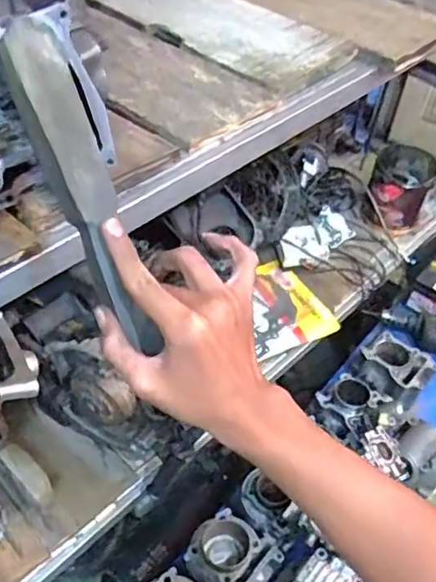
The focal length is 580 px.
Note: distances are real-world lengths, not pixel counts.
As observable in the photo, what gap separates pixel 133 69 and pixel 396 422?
0.67m

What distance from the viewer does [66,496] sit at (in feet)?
3.01

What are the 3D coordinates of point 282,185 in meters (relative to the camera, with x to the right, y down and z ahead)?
(0.137, -0.222, 1.260)

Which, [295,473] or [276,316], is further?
[276,316]

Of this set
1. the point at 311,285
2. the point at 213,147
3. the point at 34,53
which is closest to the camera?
the point at 34,53

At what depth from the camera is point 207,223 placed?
111.9 cm

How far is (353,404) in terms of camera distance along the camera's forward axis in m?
1.02

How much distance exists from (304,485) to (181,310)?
0.14m

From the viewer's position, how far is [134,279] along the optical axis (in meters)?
0.37

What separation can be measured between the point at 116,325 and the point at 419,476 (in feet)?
2.34

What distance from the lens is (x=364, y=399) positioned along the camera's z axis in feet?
3.37

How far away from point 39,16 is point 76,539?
29.48 inches

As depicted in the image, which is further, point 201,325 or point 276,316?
point 276,316

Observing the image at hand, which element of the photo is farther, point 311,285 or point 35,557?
point 311,285

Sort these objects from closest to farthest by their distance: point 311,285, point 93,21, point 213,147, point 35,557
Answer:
point 213,147
point 93,21
point 35,557
point 311,285

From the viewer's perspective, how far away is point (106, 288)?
1.255 feet

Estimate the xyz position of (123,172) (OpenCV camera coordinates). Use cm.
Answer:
(-8.8, -11.0, 55.4)

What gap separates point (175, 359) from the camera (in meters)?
0.36

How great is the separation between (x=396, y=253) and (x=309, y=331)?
0.33 m

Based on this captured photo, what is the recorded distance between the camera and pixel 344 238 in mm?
1302

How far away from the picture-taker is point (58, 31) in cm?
41.8

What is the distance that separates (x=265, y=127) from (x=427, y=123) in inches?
72.08

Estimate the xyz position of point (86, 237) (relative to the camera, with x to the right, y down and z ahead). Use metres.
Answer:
(-0.084, -0.034, 0.375)
